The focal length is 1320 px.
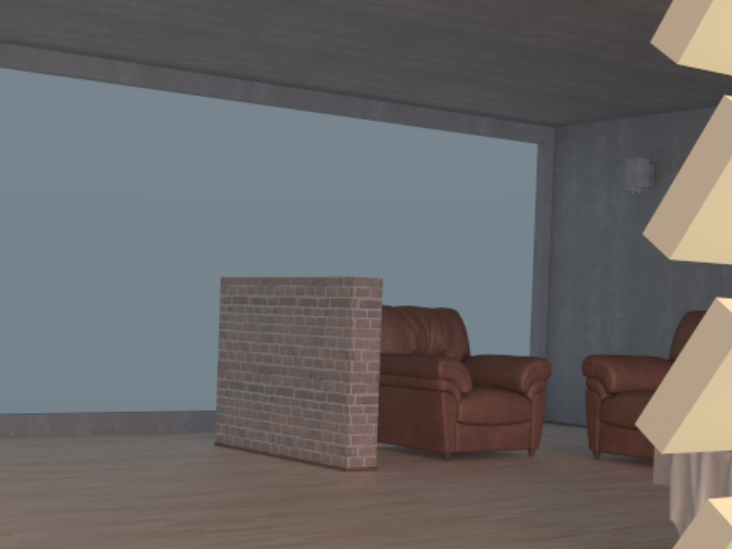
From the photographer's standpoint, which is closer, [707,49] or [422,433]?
[707,49]

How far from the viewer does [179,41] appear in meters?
8.07

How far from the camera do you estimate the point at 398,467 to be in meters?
7.42

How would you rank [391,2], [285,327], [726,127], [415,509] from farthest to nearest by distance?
1. [285,327]
2. [391,2]
3. [415,509]
4. [726,127]

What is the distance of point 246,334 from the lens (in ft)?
26.3

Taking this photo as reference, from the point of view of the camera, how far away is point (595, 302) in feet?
35.1

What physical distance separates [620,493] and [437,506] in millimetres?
1211

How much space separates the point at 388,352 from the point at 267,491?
231cm

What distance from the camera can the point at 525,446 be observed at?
8.23 meters

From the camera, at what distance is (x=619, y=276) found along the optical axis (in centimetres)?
1051

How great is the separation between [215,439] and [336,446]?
1304 millimetres

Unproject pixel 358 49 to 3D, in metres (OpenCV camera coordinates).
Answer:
(-0.05, -1.37, 8.17)

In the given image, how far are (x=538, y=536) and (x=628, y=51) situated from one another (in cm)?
371

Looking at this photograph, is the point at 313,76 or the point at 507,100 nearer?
the point at 313,76

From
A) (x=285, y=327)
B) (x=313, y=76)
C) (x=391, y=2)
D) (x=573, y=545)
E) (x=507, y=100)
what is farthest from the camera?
(x=507, y=100)

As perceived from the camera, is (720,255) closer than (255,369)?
Yes

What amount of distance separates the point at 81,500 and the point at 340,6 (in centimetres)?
295

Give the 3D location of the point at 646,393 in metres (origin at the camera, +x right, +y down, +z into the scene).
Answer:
(1.69, 0.72, 8.01)

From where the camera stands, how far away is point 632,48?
787 centimetres

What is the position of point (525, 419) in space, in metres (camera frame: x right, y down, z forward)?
(0.99, 0.91, 8.22)

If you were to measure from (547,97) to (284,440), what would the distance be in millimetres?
3528

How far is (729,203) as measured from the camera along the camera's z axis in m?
0.44

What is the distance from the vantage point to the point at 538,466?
7767 millimetres
